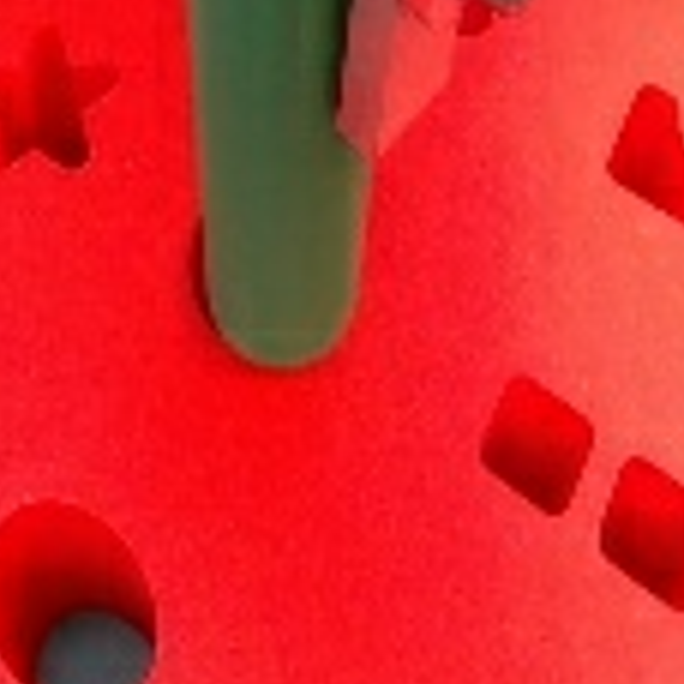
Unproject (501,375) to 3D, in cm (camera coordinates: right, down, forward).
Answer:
(3.2, 0.5, 20.0)

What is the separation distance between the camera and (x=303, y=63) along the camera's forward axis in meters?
0.13

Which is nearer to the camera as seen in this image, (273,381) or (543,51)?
(273,381)

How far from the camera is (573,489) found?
0.653ft

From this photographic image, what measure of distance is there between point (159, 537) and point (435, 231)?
7.9cm

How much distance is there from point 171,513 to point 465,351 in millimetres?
65

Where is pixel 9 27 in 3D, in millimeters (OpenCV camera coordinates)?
(-85, -60, 229)

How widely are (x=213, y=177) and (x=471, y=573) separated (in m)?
0.07

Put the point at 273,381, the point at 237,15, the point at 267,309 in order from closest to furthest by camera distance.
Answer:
the point at 237,15
the point at 267,309
the point at 273,381

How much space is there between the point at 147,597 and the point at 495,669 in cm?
6.5

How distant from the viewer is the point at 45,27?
0.23m

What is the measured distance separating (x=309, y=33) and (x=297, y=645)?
0.290 feet

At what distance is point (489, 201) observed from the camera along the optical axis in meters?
0.22

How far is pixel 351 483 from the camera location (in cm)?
18.9

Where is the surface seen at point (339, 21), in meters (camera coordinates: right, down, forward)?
(0.000, -0.033, 0.127)

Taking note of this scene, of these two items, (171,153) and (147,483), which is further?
(171,153)

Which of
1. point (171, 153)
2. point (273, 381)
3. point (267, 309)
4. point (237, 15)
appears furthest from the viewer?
point (171, 153)

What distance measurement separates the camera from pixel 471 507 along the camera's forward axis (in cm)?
18.9

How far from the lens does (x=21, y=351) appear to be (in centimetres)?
19.4

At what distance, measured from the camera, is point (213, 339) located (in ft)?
0.65

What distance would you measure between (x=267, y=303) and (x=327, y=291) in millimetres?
11

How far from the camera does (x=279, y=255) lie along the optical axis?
0.532 feet

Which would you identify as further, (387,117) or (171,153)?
(171,153)
